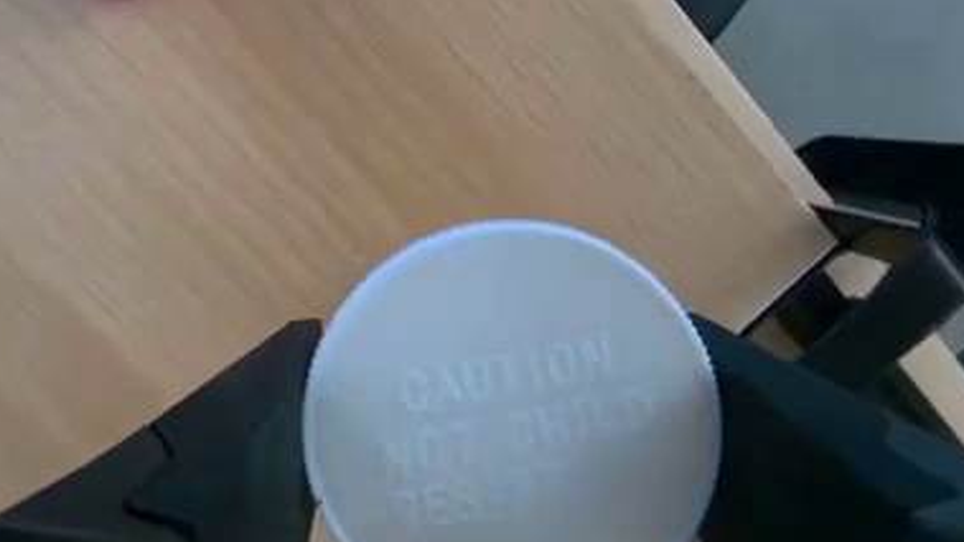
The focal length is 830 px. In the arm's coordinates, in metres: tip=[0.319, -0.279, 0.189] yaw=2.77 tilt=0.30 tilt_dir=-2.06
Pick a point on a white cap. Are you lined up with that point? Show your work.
White cap: at (512, 418)
Where the gripper would land: (504, 350)
Gap right in the image ≈ -0.001 m
Gap up in the image ≈ -0.003 m
Image right, in the arm's axes = (cos(yaw), sin(yaw)) = (cos(2.77), sin(2.77)) = (-0.932, 0.363)
Image up, in the arm's axes = (-sin(yaw), cos(yaw)) = (-0.363, -0.932)
Move = gap right · image right + gap up · image up = -0.001 · (-0.932, 0.363) + (-0.003) · (-0.363, -0.932) = (0.002, 0.002) m
Target = tip + move = (0.319, -0.279) + (0.002, 0.002) = (0.321, -0.277) m
Length of the move = √(0.002² + 0.002²) = 0.003 m
Lined up (within 0.02 m)? 0.003 < 0.02, so yes
